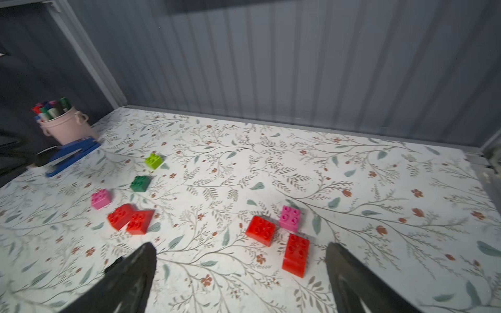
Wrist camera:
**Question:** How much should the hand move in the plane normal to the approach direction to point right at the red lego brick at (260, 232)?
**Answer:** right 27 millimeters / down 157 millimeters

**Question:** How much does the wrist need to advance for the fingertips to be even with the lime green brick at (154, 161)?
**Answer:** 345 millimeters

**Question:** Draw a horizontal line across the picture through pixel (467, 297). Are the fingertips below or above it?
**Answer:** above

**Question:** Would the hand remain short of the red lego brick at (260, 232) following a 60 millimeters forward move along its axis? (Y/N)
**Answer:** Y

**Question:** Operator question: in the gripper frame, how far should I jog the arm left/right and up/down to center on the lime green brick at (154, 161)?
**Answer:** left 239 millimeters / down 138 millimeters

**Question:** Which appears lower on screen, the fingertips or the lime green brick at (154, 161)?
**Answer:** the fingertips

